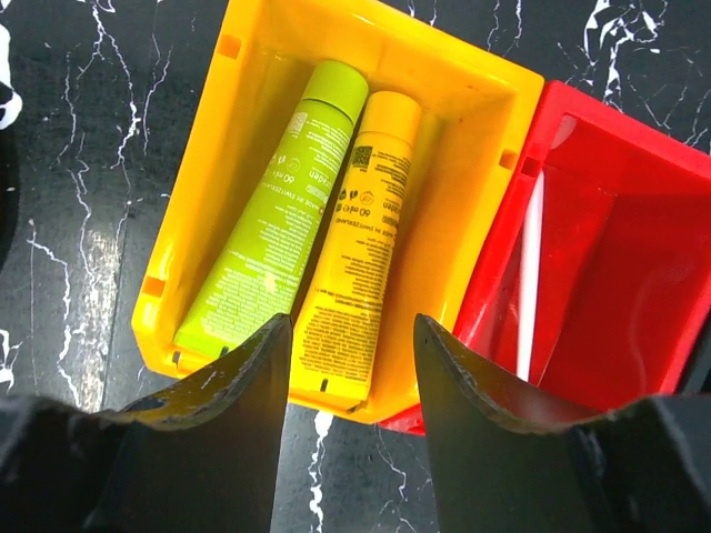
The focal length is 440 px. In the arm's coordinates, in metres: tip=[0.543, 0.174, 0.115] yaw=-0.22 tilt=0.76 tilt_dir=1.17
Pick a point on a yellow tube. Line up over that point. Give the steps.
Yellow tube: pixel (337, 328)
Going straight down, the gripper lands at: (336, 297)
Error right in the image ≈ -0.001 m
Error up in the image ≈ -0.015 m
Image right, in the arm's axes = (cos(yaw), sin(yaw)) = (cos(-0.22), sin(-0.22)) = (0.976, -0.218)
Image up, in the arm's axes = (-sin(yaw), cos(yaw)) = (0.218, 0.976)
Move = error right · image right + error up · image up = -0.001 · (0.976, -0.218) + (-0.015) · (0.218, 0.976) = (-0.004, -0.014) m
Goal = tip + move = (0.543, 0.174) + (-0.004, -0.014) = (0.539, 0.160) m
Distance to move = √((-0.004)² + (-0.014)²) = 0.015 m
Lined up already (within 0.02 m)? 0.015 < 0.02, so yes
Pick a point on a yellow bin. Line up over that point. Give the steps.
Yellow bin: pixel (478, 97)
Going straight down, the gripper lands at: (336, 297)
Error right in the image ≈ 0.060 m
Error up in the image ≈ 0.088 m
Image right, in the arm's axes = (cos(yaw), sin(yaw)) = (cos(-0.22), sin(-0.22)) = (0.976, -0.218)
Image up, in the arm's axes = (-sin(yaw), cos(yaw)) = (0.218, 0.976)
Move = error right · image right + error up · image up = 0.060 · (0.976, -0.218) + 0.088 · (0.218, 0.976) = (0.078, 0.073) m
Goal = tip + move = (0.543, 0.174) + (0.078, 0.073) = (0.621, 0.247) m
Distance to move = √(0.078² + 0.073²) = 0.107 m
Lined up already (within 0.02 m)? 0.107 ≥ 0.02, so no
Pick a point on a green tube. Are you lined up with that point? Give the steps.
Green tube: pixel (252, 282)
Going straight down, the gripper lands at: (336, 297)
Error right in the image ≈ -0.039 m
Error up in the image ≈ 0.009 m
Image right, in the arm's axes = (cos(yaw), sin(yaw)) = (cos(-0.22), sin(-0.22)) = (0.976, -0.218)
Image up, in the arm's axes = (-sin(yaw), cos(yaw)) = (0.218, 0.976)
Move = error right · image right + error up · image up = -0.039 · (0.976, -0.218) + 0.009 · (0.218, 0.976) = (-0.036, 0.017) m
Goal = tip + move = (0.543, 0.174) + (-0.036, 0.017) = (0.507, 0.191) m
Distance to move = √((-0.036)² + 0.017²) = 0.040 m
Lined up (within 0.02 m)? 0.040 ≥ 0.02, so no
